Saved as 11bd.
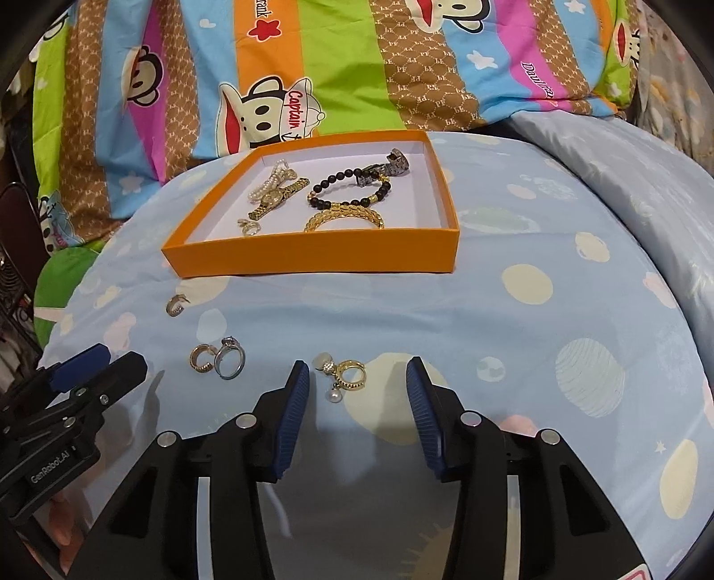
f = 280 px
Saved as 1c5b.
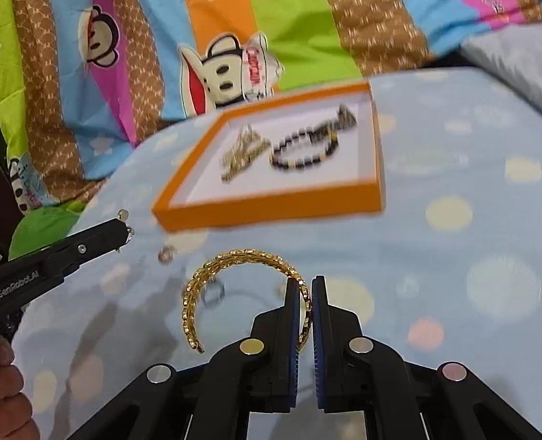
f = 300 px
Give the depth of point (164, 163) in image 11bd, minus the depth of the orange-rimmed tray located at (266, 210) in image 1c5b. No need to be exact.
22 centimetres
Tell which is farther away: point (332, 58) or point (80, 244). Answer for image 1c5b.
Point (332, 58)
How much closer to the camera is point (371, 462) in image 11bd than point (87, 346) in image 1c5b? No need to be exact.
12 centimetres
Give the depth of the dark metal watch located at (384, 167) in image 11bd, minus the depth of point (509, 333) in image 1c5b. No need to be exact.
14 centimetres
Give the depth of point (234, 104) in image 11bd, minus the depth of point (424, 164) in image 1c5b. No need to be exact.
15 centimetres
